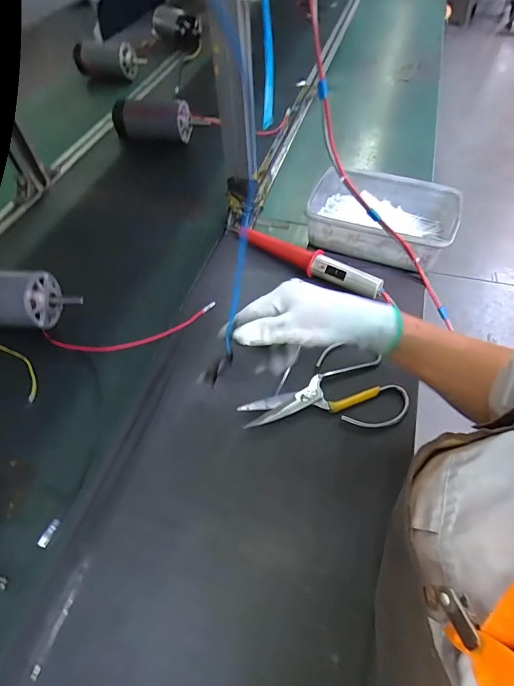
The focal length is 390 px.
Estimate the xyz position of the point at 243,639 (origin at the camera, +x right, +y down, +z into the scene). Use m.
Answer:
(-0.012, 0.263, 0.344)

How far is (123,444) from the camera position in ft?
1.50

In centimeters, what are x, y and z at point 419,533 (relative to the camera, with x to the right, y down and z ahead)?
(10.2, 12.0, 24.4)

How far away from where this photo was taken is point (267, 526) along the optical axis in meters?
0.41

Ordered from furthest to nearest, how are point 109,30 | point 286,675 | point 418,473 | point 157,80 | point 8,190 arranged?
point 109,30 > point 157,80 > point 8,190 > point 286,675 > point 418,473

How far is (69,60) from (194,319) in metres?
1.03

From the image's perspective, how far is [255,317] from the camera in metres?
0.39

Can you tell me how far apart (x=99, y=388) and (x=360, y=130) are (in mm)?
1035

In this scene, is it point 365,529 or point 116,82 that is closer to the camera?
point 365,529

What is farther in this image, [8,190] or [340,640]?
[8,190]

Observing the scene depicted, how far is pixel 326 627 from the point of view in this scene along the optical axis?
350mm

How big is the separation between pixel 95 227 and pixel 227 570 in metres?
0.60

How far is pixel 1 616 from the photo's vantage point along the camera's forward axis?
0.35 m

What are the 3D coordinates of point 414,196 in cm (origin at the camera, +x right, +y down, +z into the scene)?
(26.4, -24.5, 64.9)

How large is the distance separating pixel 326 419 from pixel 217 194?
1.967 feet

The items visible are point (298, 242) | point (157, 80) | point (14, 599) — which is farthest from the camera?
point (157, 80)

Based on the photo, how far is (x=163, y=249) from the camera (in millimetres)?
647

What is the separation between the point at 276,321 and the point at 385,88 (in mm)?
1019

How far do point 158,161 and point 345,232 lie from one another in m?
0.53

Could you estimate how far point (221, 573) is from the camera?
37.7cm

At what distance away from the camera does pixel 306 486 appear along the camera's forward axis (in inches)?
16.94

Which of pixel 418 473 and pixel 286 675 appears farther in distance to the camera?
pixel 286 675

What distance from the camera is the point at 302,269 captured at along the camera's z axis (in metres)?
0.60
